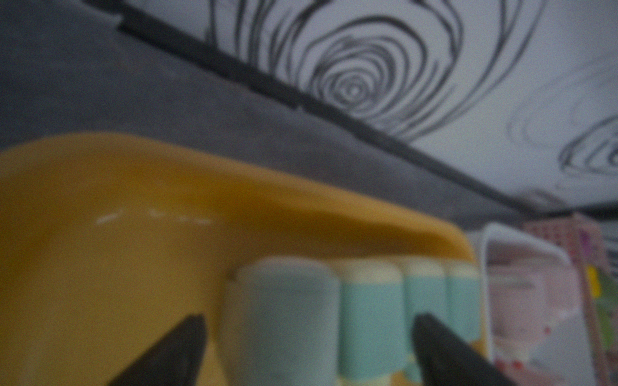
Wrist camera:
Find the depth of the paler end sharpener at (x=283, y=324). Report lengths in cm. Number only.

10.2

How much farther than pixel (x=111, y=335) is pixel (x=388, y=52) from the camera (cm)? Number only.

9.8

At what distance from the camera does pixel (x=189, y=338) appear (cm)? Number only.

8.5

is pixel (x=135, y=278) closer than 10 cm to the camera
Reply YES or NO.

NO

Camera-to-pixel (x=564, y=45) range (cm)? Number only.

21.4

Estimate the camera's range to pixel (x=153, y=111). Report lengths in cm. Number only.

16.8

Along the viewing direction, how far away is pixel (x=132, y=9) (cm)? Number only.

18.9

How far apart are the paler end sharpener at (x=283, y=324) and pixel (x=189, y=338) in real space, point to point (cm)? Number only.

3.9

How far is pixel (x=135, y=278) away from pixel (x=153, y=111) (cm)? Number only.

11.2

